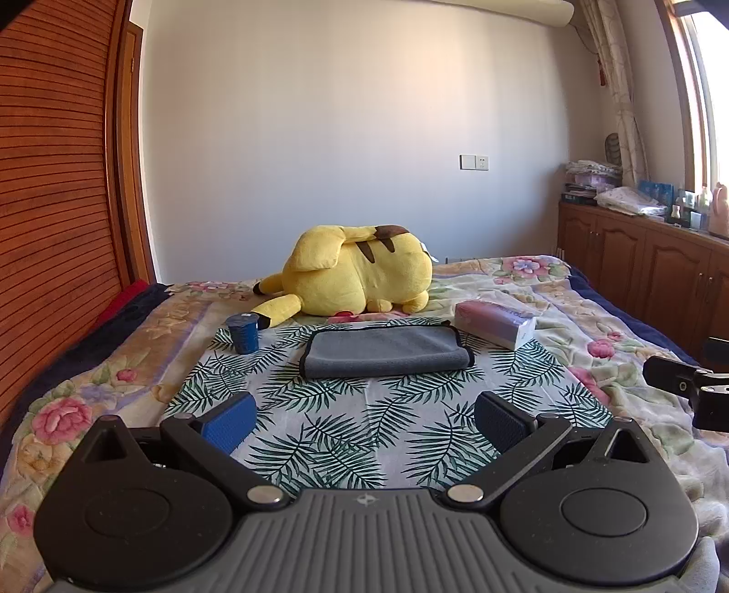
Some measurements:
Looking from the camera, how much further away is the surface at (593, 140) than the grey towel located at (386, 352), in inches? Digits only.
40.5
What is the distance between the camera and the palm-leaf cloth located at (365, 420), in inches? Digits only.
17.8
Please estimate how far the tissue box located at (495, 323) lies from the surface at (610, 135). (in inches) Digits only.
77.6
Check which of the tissue box located at (495, 323) and the yellow plush toy located at (356, 276) is farther from the camera.
yellow plush toy
Need depth of the small blue cup located at (244, 334) from the camera. (in inches) Digits only.
24.5
In this picture, how far from the camera is the surface at (300, 400), in inches? Digits only.
19.4
Depth estimate for the surface at (573, 458), please. (in inches) Digits only.
3.1
hey which is further back, the surface at (319, 440) or the surface at (419, 210)
surface at (419, 210)
